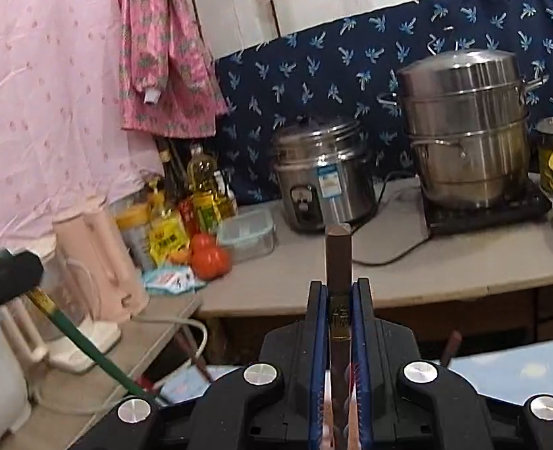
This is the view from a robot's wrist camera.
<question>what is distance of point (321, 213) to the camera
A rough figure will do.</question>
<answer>99 centimeters.</answer>
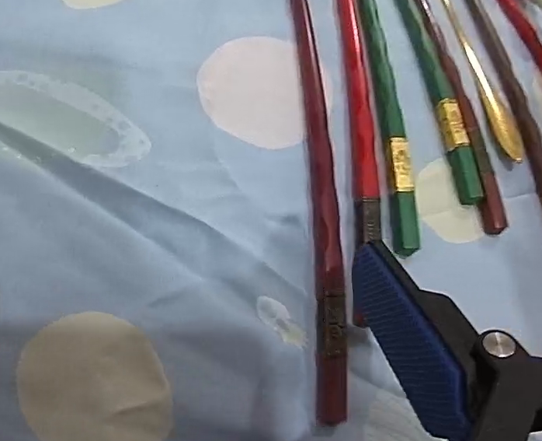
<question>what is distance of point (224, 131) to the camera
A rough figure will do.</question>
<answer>16 centimeters.</answer>
